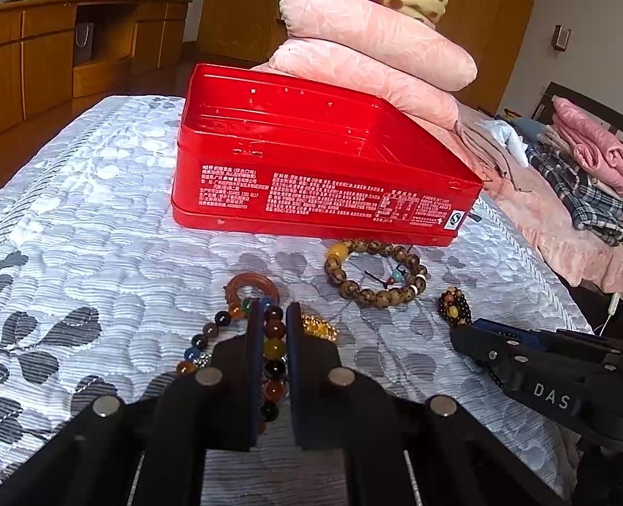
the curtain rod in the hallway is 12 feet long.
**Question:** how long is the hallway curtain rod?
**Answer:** 12 feet

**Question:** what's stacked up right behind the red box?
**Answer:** folded pink bedding

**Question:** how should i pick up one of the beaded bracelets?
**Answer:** gently, without tugging the string

**Question:** How far back is the wooden cabinet at (30, 58) relative to the open red tin box at (315, 161), as seen by the camera in inches?
**Answer:** 27.1 in.

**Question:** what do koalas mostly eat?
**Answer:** koalas mostly eat eucalyptus leaves.

**Question:** Taking depth into account, what's the distance between the surface at (488, 142) and the surface at (406, 208) in inches?
**Answer:** 34.2 in.

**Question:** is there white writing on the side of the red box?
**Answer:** yes, there's white writing printed on its side.

**Question:** what depth is the surface at (488, 142) at
Use inches.
**Answer:** 35.2 in.

**Question:** Between the surface at (352, 104) and the grey leaf-patterned quilt at (57, 258), which is at greater depth?
**Answer:** The surface at (352, 104).

